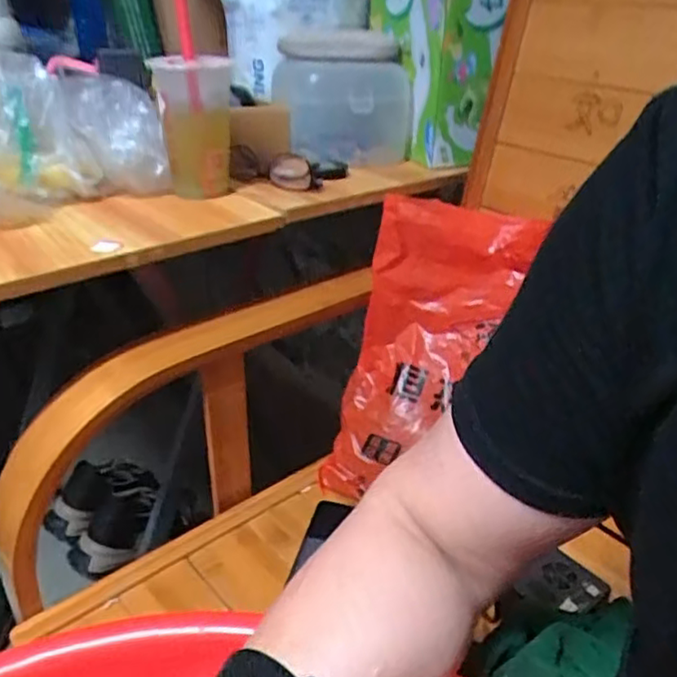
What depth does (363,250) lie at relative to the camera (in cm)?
130.5

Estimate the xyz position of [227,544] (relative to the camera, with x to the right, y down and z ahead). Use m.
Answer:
(-0.116, 0.215, 0.676)

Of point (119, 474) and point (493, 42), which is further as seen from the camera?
point (119, 474)

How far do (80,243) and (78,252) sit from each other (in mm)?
23

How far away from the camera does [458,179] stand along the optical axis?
0.790 metres

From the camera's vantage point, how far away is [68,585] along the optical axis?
1.011 metres

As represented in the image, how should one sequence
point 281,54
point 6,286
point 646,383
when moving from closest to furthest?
1. point 646,383
2. point 6,286
3. point 281,54

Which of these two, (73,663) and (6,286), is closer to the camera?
(73,663)

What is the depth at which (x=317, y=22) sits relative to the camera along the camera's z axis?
0.844 metres

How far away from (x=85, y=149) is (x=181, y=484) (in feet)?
1.941

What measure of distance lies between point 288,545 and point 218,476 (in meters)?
0.109

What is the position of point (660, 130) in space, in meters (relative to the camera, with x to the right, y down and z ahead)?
(0.122, -0.079, 0.245)

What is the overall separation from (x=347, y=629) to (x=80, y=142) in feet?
1.899

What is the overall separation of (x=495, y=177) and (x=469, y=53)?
0.156 metres

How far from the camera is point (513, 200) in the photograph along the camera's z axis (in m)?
0.715

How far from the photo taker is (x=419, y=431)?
0.715 metres

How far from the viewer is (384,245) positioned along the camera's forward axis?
71.1 centimetres

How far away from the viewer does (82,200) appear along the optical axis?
2.234 ft

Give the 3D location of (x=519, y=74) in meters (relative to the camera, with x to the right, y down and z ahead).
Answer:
(0.196, -0.286, 0.701)

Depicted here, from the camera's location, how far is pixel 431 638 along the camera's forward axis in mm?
318

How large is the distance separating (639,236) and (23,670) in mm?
387

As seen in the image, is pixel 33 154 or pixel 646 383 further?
pixel 33 154

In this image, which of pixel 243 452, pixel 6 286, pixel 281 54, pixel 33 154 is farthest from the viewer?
pixel 281 54
